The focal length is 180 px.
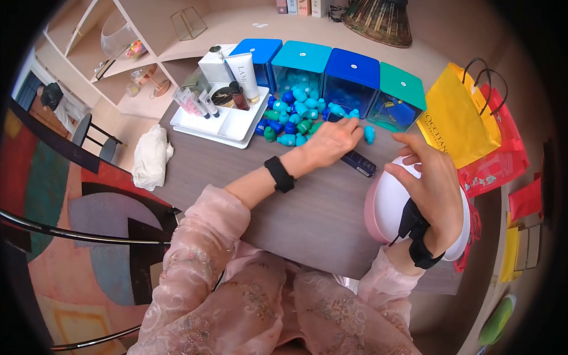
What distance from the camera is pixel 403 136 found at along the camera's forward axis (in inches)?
7.30

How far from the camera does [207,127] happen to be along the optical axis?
450 millimetres

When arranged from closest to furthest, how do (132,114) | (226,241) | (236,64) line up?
(226,241)
(236,64)
(132,114)

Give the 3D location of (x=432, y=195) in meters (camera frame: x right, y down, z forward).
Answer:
(0.151, 0.017, 0.139)

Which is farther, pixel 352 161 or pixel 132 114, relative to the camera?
pixel 132 114

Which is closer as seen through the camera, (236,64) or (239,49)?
(236,64)

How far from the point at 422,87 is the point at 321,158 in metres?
0.335

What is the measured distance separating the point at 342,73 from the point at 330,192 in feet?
0.851

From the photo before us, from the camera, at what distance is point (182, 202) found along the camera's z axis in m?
0.412

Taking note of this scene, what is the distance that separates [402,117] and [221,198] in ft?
1.387

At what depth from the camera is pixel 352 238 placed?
0.343 m

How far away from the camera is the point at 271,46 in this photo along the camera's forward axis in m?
0.381

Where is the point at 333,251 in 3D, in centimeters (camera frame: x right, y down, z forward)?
(10.2, 14.8, 33.9)

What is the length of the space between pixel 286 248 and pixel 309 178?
0.154m

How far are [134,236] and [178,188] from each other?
49.4 cm

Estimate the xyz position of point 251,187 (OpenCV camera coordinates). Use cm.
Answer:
(-5.0, 1.5, 28.1)

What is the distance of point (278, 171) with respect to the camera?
290 millimetres

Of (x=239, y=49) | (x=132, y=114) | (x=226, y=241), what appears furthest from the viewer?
(x=132, y=114)

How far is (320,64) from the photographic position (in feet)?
1.129

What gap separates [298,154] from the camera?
0.973 feet

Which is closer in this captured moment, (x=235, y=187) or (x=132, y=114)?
(x=235, y=187)

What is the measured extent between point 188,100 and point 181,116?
10.1 cm

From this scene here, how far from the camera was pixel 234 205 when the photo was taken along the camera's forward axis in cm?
26.9
